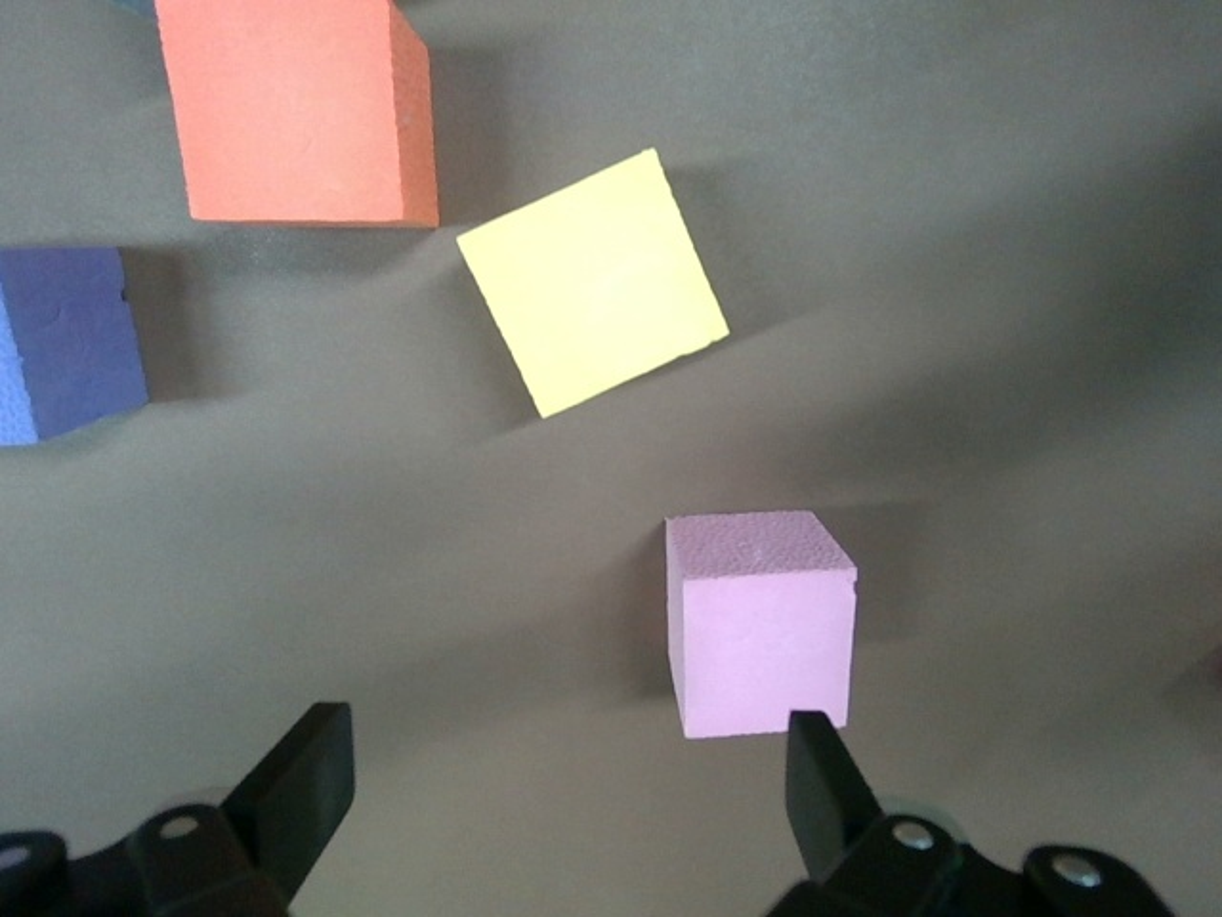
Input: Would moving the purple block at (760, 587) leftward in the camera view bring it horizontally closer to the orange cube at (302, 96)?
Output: yes
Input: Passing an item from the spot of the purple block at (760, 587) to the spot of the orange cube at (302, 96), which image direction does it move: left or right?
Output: left
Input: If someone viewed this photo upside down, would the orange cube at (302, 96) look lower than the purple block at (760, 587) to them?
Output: yes
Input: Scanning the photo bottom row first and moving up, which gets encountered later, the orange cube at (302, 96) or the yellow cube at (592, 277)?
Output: the orange cube
